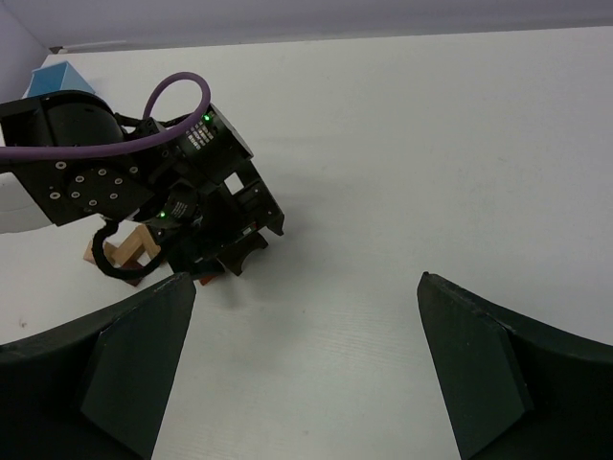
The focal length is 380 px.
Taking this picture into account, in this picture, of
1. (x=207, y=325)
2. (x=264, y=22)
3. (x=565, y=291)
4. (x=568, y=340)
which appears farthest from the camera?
(x=264, y=22)

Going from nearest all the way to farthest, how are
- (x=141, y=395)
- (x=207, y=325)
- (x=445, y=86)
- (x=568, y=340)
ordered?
(x=568, y=340)
(x=141, y=395)
(x=207, y=325)
(x=445, y=86)

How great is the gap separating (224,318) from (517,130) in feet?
1.488

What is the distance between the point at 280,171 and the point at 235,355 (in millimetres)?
262

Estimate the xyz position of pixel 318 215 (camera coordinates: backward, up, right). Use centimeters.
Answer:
(-50.7, 1.8, 2.1)

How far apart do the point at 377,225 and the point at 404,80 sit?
24.9cm

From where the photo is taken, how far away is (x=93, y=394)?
8.1 cm

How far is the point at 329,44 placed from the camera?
65.0 centimetres

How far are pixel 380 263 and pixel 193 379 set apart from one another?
0.264 metres

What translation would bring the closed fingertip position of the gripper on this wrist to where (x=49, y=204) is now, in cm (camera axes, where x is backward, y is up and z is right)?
(-9.3, 3.6, -16.5)

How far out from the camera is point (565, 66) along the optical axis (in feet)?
1.711

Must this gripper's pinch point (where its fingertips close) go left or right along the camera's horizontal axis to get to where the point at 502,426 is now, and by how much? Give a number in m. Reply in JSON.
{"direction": "right", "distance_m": 0.045}

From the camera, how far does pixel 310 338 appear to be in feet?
1.439

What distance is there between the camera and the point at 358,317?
0.437 metres

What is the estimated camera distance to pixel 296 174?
0.544 meters

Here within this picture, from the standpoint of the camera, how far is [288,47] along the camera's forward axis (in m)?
0.670

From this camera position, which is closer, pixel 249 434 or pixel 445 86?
pixel 249 434

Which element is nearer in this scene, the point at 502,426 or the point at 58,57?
the point at 502,426

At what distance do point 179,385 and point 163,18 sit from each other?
0.692m

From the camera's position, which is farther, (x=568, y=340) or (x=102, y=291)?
(x=102, y=291)

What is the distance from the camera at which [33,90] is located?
2.225ft

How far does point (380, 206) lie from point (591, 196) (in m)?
0.242

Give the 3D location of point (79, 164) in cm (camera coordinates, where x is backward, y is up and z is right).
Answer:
(-23.6, 4.0, -14.1)

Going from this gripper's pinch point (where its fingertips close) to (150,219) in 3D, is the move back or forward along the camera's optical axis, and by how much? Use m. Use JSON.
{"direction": "forward", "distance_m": 0.158}

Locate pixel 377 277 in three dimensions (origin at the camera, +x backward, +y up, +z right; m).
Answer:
(-0.452, -0.058, 0.089)

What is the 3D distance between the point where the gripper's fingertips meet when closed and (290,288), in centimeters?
32.7

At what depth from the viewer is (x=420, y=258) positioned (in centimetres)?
45.0
